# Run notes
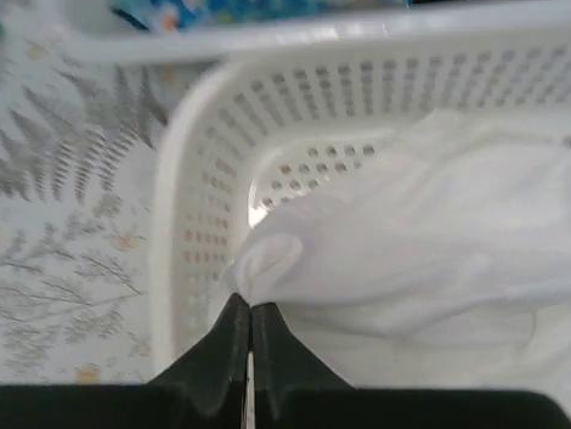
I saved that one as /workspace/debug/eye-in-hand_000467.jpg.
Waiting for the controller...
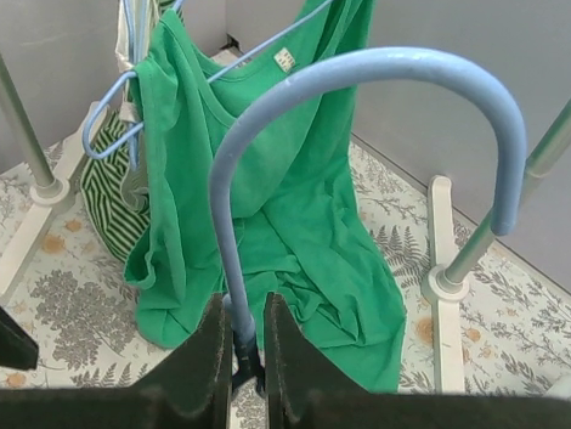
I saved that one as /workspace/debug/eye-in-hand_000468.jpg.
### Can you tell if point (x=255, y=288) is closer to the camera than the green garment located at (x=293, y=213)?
yes

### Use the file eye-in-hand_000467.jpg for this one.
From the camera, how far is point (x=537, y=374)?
0.271 meters

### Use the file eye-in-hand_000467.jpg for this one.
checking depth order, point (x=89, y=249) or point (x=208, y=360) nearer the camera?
point (x=208, y=360)

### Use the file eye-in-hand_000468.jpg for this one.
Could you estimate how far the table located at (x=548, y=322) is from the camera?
0.660 meters

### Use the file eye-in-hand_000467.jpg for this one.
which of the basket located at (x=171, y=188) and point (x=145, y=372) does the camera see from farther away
point (x=145, y=372)

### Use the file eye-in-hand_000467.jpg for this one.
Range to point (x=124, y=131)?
0.330 meters

